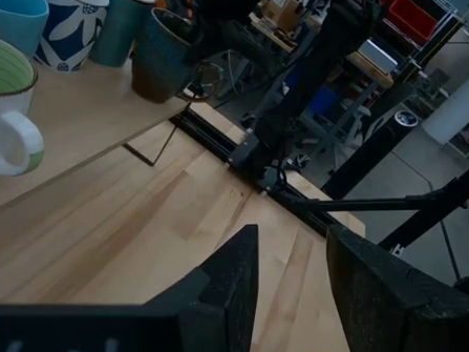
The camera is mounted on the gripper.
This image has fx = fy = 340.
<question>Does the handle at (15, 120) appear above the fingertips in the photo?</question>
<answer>Yes.</answer>
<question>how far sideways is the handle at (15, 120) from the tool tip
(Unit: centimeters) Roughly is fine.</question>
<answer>That's 19 centimeters left.</answer>
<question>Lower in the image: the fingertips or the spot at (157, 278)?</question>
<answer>In the image, the spot at (157, 278) appears lower than the fingertips.</answer>
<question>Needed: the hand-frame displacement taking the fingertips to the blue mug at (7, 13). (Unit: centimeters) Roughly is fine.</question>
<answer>25 centimeters left, 10 centimeters up and 25 centimeters forward.</answer>
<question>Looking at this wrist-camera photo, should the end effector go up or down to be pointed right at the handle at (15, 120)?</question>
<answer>It has to go up to point at the handle at (15, 120).</answer>
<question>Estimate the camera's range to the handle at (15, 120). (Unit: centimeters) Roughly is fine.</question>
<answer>Estimated at 25 centimeters.</answer>
